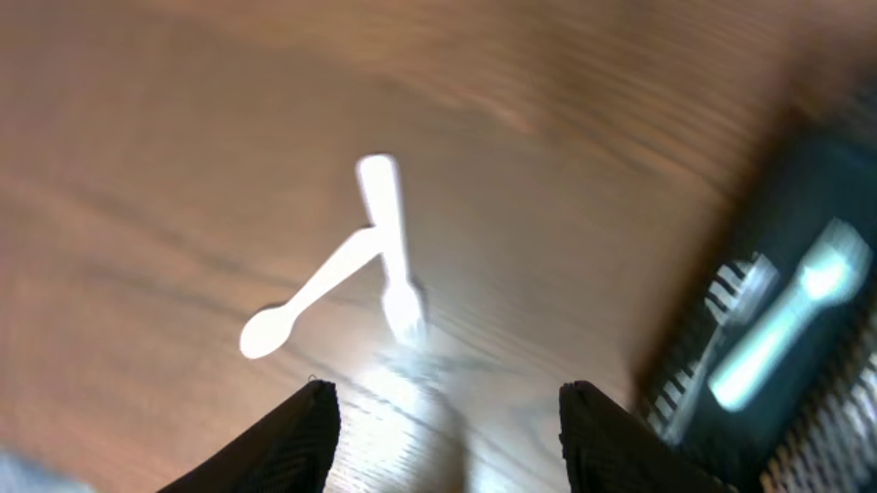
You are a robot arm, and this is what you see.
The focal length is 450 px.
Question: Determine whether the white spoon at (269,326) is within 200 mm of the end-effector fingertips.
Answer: no

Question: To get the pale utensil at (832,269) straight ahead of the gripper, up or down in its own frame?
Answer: down

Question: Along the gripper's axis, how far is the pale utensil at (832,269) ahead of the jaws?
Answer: 21.9 cm

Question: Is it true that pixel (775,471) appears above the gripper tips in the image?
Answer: no

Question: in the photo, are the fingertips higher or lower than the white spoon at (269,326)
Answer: lower

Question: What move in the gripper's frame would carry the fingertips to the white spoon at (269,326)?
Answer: 15.2 cm to the left / 16.3 cm down / 24.9 cm forward

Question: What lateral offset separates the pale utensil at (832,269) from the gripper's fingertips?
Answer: 29.3 cm to the right

